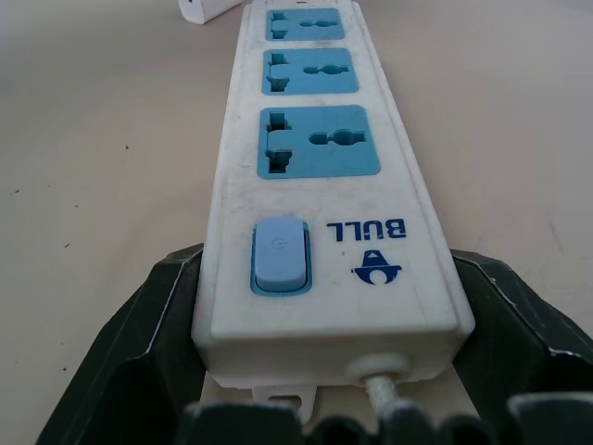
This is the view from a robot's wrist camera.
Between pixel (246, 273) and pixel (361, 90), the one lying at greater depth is pixel (361, 90).
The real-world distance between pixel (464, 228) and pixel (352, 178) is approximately 58 millimetres.
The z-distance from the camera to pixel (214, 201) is 91 millimetres.
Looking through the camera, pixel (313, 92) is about 119 millimetres away.
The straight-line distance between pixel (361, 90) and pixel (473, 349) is 85 millimetres.
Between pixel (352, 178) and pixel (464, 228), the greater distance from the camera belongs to pixel (464, 228).
